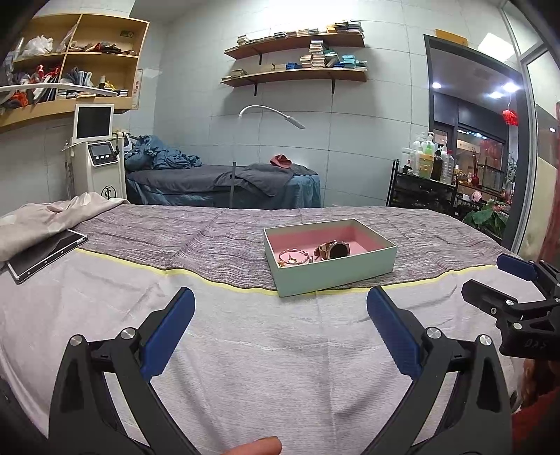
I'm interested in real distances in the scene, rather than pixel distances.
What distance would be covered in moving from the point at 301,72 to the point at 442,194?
124.6cm

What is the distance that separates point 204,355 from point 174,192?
1.343m

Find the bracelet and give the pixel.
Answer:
(293, 257)

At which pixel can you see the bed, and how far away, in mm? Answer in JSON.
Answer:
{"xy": [244, 350], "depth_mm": 191}

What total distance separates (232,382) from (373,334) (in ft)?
0.517

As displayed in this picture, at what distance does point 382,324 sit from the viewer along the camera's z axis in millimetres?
88

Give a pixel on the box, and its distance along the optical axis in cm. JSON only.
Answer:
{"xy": [335, 276], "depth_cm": 29.7}

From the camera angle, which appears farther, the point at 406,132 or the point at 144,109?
the point at 144,109

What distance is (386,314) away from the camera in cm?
8.6

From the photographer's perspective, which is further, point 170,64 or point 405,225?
point 170,64

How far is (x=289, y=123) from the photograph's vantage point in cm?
157.9

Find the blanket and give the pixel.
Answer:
[38, 220]

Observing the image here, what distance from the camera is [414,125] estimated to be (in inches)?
45.81

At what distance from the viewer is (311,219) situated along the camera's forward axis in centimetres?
56.9

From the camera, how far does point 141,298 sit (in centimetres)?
23.9

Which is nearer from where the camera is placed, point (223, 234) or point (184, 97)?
point (223, 234)

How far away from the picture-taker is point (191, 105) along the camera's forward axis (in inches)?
76.58

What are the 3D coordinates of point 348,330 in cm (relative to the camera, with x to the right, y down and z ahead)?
(7.8, 11.9, 21.6)

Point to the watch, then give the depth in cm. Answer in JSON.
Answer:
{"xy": [334, 250], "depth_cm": 36.0}

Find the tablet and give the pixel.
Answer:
(46,255)

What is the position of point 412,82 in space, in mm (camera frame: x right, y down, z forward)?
(942, -1022, 1052)

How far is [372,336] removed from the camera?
7.84 inches

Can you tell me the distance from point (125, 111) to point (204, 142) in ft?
2.976
